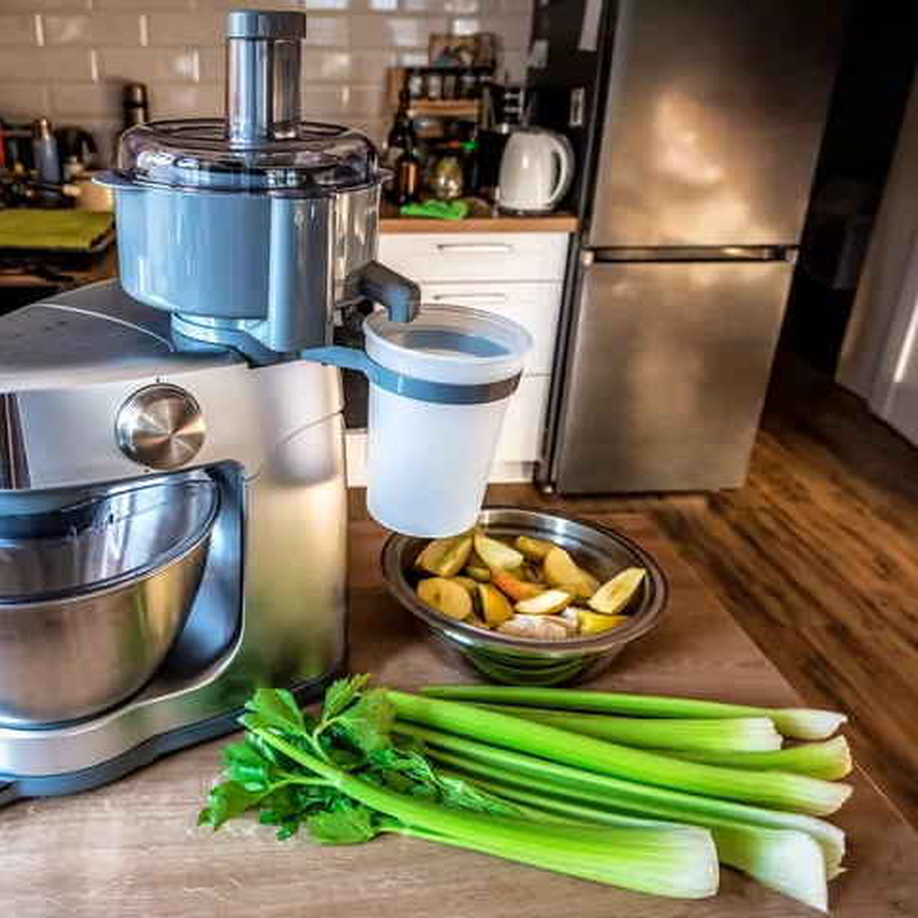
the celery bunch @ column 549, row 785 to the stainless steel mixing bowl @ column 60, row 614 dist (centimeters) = 31.0
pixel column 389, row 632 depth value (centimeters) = 103.2
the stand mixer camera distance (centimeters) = 83.8
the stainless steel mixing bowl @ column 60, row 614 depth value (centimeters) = 79.3
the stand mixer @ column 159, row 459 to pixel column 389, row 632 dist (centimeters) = 27.4
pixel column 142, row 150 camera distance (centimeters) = 82.4
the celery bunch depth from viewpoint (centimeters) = 85.1
